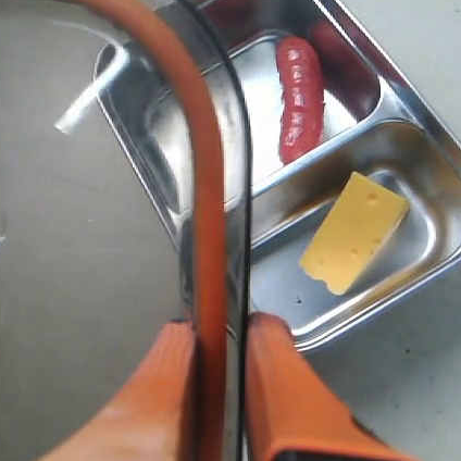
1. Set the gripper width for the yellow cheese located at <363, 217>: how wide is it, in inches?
1.3 in
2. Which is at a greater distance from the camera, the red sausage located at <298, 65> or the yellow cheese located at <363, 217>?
The red sausage
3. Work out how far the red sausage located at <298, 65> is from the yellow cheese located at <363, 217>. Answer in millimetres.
117 mm
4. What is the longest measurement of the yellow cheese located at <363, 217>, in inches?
2.6 in
